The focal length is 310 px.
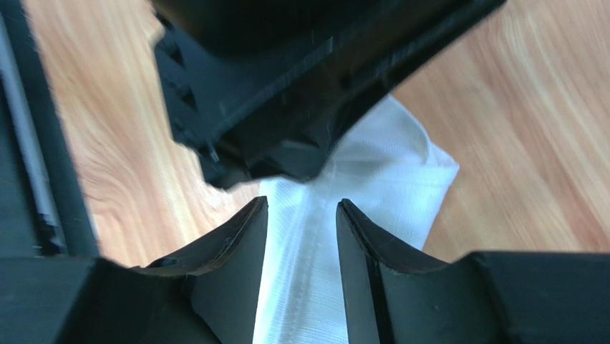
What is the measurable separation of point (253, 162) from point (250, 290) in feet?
0.15

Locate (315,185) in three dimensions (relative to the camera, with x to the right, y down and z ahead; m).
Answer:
(0.008, 0.009, 0.181)

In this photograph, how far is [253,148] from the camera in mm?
88

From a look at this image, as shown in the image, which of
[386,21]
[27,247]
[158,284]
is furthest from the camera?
[27,247]

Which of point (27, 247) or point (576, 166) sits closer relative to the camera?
point (576, 166)

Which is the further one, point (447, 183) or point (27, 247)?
point (27, 247)

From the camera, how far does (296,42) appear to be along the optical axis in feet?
0.23

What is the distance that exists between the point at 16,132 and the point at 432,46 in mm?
266

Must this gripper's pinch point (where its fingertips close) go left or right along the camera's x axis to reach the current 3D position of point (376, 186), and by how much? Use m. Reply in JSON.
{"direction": "right", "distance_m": 0.044}

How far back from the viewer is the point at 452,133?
178 millimetres

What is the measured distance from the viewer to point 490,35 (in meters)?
0.18

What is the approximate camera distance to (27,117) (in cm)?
21.4

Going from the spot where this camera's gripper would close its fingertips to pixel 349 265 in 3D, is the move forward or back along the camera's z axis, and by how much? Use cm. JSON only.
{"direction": "back", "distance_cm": 4.6}

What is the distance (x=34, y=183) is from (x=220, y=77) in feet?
0.68

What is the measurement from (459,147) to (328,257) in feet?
0.32

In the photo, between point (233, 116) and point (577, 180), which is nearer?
point (233, 116)

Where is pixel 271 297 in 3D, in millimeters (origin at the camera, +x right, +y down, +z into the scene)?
(-17, 74, 177)

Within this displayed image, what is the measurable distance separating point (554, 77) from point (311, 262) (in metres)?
0.18

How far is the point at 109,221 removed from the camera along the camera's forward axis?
0.643 feet

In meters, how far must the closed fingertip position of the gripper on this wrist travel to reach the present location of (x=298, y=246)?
0.04

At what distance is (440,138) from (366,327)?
0.13 m

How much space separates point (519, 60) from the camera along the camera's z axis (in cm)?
17.9

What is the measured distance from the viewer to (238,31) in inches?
2.68

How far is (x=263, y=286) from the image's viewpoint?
0.588 ft

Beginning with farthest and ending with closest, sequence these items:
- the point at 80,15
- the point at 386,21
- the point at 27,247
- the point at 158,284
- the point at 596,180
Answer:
the point at 80,15 > the point at 27,247 > the point at 596,180 > the point at 386,21 > the point at 158,284

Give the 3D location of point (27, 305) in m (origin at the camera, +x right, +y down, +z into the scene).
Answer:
(-0.028, 0.014, 0.031)

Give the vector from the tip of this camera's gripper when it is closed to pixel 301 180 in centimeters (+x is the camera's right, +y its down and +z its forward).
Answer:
(0.1, -1.2, 1.7)
